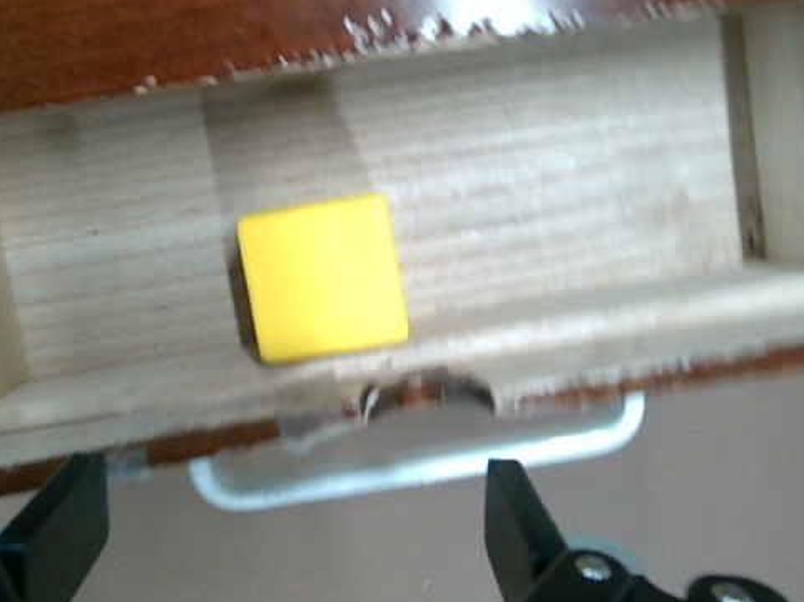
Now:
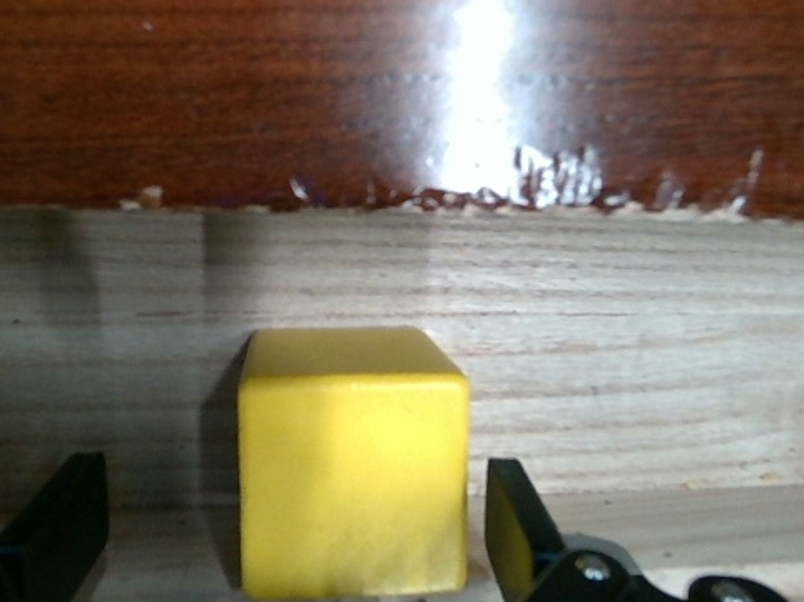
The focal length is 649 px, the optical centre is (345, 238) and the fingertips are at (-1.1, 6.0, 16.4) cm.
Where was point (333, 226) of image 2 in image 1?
[298, 129]
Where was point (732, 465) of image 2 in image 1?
[635, 263]
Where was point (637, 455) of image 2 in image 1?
[557, 267]
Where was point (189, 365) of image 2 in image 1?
[216, 244]
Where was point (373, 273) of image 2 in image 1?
[333, 158]
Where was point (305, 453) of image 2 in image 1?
[286, 259]
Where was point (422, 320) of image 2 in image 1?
[374, 187]
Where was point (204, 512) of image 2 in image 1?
[243, 345]
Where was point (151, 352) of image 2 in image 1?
[188, 239]
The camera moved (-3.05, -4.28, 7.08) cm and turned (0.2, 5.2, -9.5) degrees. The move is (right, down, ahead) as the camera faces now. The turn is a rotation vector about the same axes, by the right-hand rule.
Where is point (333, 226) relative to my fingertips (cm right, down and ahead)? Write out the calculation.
Same point in image 1: (298, 129)
Lens distortion: small
Without the rotation = (298, 129) rotated by (-0.2, -5.2, 9.5) degrees = (257, 119)
Disparity in y = 119 - 226 = -107 px
Pixels from centre = 119 - 238 = -119 px
Depth = (focal length * move down - pixels from centre * move ahead) / disparity = (649 * (-4.28) - (-119) * 7.08) / (-107) = (-2777.72 - (-842.52)) / (-107) = -1935.2 / (-107) = 18.1 cm
Right of the camera = (x - centre x) * depth / focal length = (333 - 345) * 18.1 / 649 = -0.3 cm
Down from the camera = (y - centre y) * depth / focal length = (226 - 238) * 18.1 / 649 = -0.3 cm
From the fingertips = (right, down, depth) - fingertips = (-0.3, -0.3, 18.1) - (-1.1, 6.0, 16.4) = (0.8, -6.3, 1.7) cm
Would the fingertips close on that exact spot? no
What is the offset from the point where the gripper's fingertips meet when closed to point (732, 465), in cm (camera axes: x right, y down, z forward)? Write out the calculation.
Same point in image 1: (635, 263)
Lens distortion: small
Without the rotation = (635, 263) rotated by (-0.2, -5.2, 9.5) degrees = (559, 305)
Disparity in x = 559 - 732 = -173 px
Pixels from centre = 559 - 345 = 214 px
Depth = (focal length * move right - pixels from centre * move ahead) / disparity = (649 * (-3.05) - 214 * 7.08) / (-173) = (-1979.45 - 1515.12) / (-173) = -3494.57 / (-173) = 20.2 cm
Right of the camera ~ 12.2 cm
Down from the camera ~ 7.2 cm
From the fingertips = (right, down, depth) - fingertips = (12.2, 7.2, 20.2) - (-1.1, 6.0, 16.4) = (13.3, 1.2, 3.8) cm
Would the fingertips close on that exact spot? no
